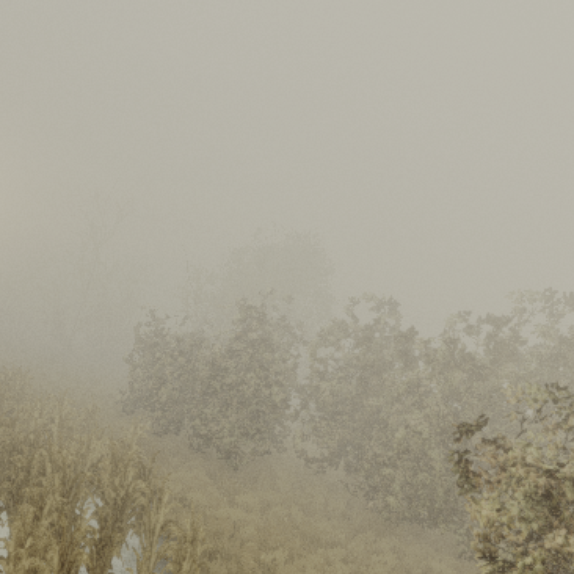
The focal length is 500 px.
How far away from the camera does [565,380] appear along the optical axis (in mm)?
14866

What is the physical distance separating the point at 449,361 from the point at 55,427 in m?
11.4

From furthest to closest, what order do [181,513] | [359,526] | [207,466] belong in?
[207,466]
[359,526]
[181,513]

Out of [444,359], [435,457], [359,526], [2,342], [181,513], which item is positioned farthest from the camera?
[2,342]

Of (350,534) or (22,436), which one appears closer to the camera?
(22,436)

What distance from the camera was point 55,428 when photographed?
14131 millimetres

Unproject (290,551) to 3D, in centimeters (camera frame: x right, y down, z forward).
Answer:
(-4, 561, 1168)

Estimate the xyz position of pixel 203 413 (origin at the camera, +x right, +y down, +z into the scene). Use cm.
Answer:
(-300, 428, 1764)

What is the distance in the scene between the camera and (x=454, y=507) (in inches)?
549

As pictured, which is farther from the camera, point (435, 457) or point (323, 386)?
point (323, 386)

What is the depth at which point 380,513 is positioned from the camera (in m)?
16.0

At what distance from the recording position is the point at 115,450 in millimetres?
11079

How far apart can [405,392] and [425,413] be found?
0.81 m

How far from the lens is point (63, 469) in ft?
29.7

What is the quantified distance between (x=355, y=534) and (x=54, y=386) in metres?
17.1

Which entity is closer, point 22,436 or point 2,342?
point 22,436

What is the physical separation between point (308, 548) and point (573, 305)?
11.0 m

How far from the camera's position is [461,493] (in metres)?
7.55

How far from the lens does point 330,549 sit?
1257 cm

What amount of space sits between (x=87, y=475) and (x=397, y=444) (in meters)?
8.93

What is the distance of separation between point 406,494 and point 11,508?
963 centimetres

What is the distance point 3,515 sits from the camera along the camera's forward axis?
11.0m
